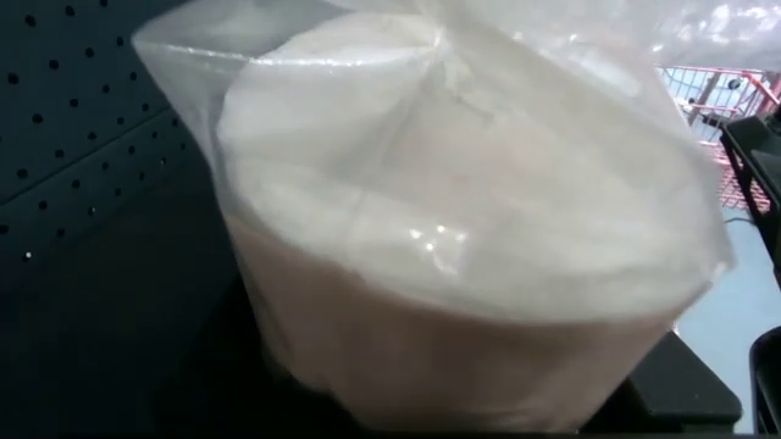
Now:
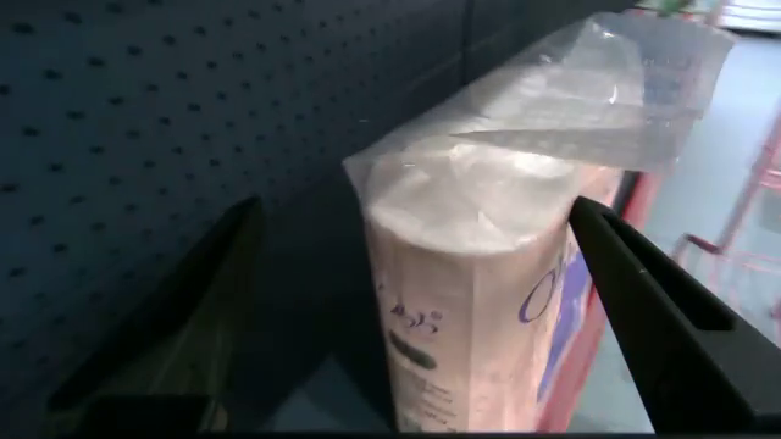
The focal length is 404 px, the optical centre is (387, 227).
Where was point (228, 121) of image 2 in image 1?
out of view
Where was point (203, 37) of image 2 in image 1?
out of view
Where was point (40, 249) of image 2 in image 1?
out of view
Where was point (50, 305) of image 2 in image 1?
out of view
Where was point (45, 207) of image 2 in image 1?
out of view
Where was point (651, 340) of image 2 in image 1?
on the gripper
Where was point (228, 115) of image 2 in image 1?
out of view
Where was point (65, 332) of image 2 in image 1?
out of view
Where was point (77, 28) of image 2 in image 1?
out of view
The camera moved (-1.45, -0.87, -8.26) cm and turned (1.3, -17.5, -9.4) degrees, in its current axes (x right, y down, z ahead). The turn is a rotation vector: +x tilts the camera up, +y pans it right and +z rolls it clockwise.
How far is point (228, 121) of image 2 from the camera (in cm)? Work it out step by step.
In image 1: out of view, so can't triangulate
Depth by eye ~ 36.2 cm
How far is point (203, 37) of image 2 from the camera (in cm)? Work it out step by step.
In image 1: out of view, so can't triangulate
Depth by eye ~ 32.5 cm
